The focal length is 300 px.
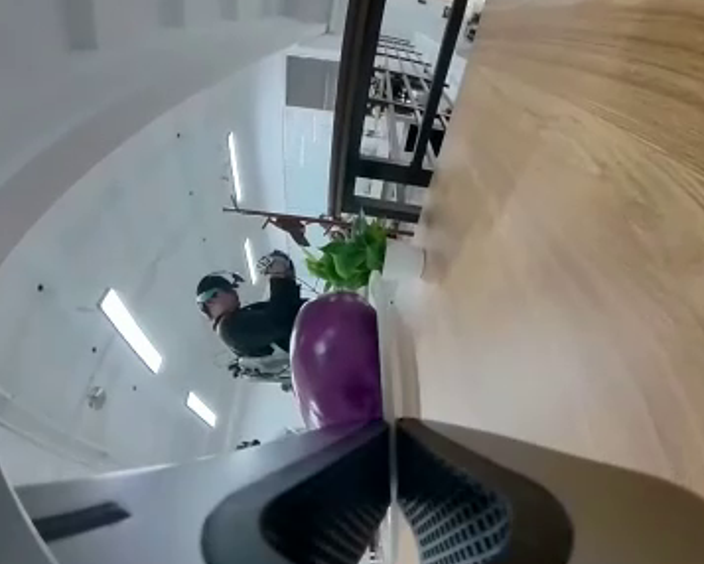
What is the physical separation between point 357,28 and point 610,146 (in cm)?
56.5

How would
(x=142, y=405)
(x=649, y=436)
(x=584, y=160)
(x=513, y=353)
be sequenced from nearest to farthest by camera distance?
1. (x=649, y=436)
2. (x=584, y=160)
3. (x=513, y=353)
4. (x=142, y=405)

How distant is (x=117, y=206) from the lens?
2831 mm

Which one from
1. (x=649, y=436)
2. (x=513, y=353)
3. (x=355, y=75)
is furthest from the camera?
(x=355, y=75)

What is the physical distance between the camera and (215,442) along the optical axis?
525.9 centimetres

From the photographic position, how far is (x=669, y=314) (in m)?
0.108

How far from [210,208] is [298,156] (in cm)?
182.3

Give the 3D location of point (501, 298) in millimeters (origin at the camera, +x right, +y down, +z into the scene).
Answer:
(165, 19, 303)

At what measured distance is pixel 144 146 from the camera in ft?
10.137

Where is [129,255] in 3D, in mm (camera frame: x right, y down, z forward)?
(-2623, -300, 3152)

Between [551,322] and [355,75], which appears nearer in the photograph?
[551,322]

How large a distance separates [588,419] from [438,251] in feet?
1.433

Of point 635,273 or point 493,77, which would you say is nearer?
point 635,273

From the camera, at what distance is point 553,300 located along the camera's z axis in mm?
215

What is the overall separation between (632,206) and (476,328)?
0.802 ft

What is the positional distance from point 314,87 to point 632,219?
213.47 inches

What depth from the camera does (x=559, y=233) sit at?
0.706ft

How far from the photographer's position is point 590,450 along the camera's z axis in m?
0.145

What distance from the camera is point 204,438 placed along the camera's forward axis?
200.52 inches

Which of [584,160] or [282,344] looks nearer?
[584,160]

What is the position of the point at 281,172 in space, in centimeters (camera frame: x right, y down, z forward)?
(-132.5, -199.1, 527.9)

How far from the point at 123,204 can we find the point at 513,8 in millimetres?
3861

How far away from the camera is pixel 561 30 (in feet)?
0.665
